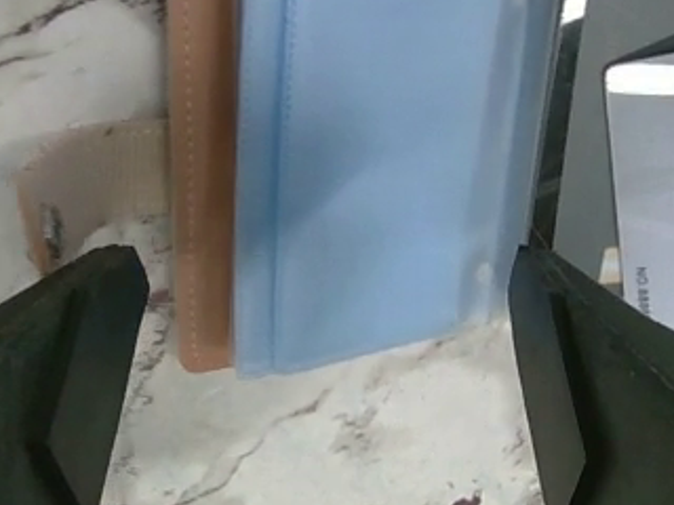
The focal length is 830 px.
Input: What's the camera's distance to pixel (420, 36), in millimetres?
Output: 173 millimetres or so.
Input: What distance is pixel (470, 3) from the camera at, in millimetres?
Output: It's about 174 millimetres away.
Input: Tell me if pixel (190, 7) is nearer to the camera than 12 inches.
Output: Yes
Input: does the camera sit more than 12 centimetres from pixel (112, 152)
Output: Yes
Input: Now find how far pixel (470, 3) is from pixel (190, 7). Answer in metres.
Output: Approximately 0.060 metres.
